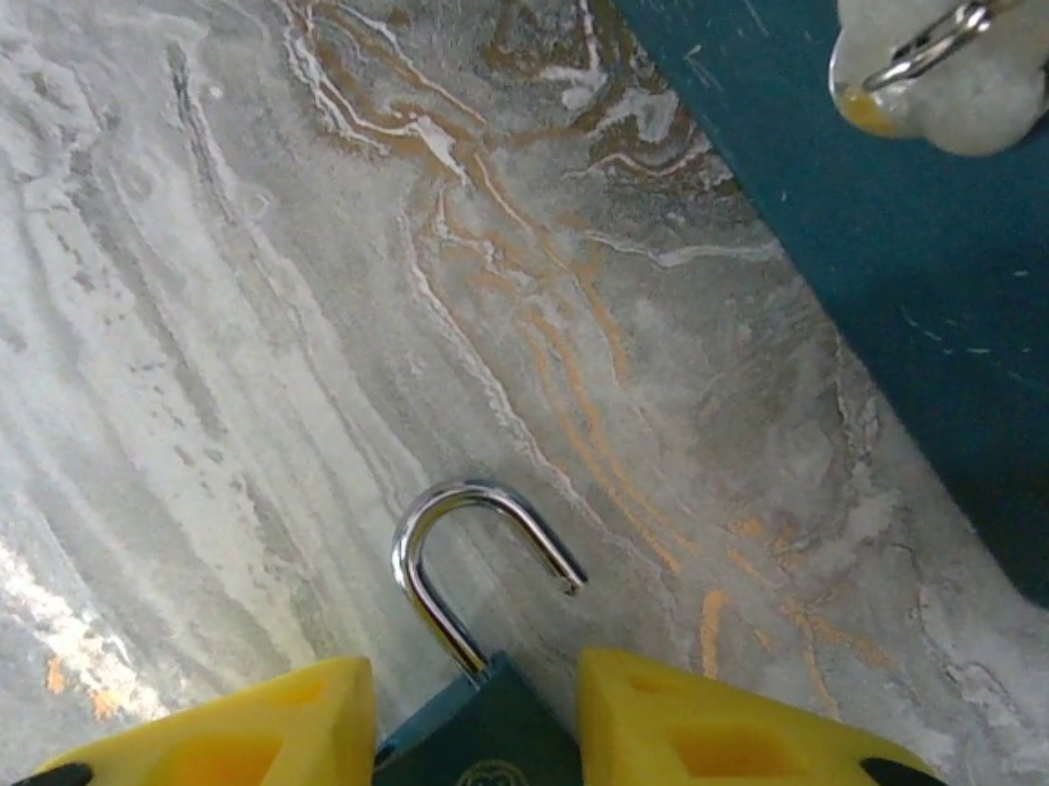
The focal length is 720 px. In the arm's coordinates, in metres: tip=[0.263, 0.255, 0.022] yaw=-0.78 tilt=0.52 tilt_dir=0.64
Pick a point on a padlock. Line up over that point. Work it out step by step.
Padlock: at (493, 785)
Spot straight below the gripper: (474, 685)
Error right in the image ≈ 0.001 m
Error up in the image ≈ -0.013 m
Image right, in the arm's axes = (cos(yaw), sin(yaw)) = (cos(-0.78), sin(-0.78)) = (0.711, -0.703)
Image up, in the arm's axes = (-sin(yaw), cos(yaw)) = (0.703, 0.711)
Move = error right × image right + error up × image up = 0.001 × (0.711, -0.703) + (-0.013) × (0.703, 0.711) = (-0.008, -0.010) m
Goal = tip + move = (0.263, 0.255) + (-0.008, -0.010) = (0.255, 0.245) m
Distance to move = √((-0.008)² + (-0.010)²) = 0.013 m
Lined up to begin with (within 0.02 m)? 0.013 < 0.02, so yes
